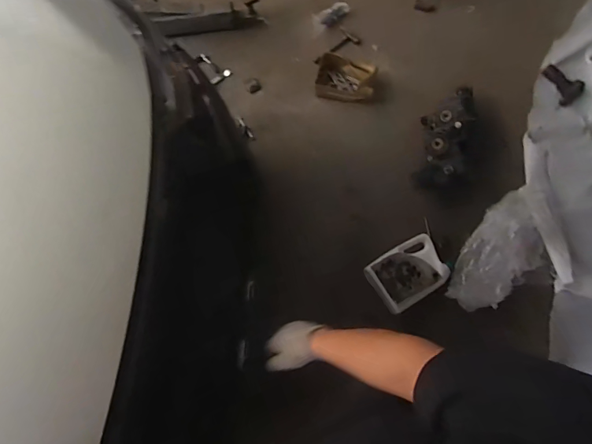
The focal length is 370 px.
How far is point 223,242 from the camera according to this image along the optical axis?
118.4cm

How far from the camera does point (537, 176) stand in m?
1.559

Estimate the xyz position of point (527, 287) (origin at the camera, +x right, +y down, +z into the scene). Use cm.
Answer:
(89.1, 25.2, 143.7)

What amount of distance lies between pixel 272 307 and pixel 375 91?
3.832 ft

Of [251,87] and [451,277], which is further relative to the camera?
[251,87]

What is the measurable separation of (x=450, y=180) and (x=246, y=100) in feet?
3.493

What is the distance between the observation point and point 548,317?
1422 millimetres

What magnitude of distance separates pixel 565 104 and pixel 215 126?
1682mm

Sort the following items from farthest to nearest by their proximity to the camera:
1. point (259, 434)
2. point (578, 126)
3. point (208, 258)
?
point (578, 126) → point (208, 258) → point (259, 434)

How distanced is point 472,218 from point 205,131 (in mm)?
1139

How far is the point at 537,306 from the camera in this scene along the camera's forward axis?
4.693ft

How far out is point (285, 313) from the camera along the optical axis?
1.809m

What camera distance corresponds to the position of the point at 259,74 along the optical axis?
1879mm

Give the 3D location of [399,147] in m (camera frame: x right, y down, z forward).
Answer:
(0.455, -0.328, 1.637)

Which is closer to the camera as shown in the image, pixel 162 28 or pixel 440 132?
pixel 440 132

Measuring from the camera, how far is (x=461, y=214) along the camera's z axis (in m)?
1.566

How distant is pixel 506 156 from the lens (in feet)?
5.413

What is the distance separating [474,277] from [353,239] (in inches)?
21.64

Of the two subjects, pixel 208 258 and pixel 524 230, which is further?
pixel 524 230

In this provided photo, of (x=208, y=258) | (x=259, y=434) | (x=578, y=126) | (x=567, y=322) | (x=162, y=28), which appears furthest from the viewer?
(x=162, y=28)

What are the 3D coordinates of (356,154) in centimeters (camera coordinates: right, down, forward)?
(28.6, -31.9, 175.2)

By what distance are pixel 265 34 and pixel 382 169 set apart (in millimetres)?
1016

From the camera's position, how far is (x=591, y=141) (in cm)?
169.3
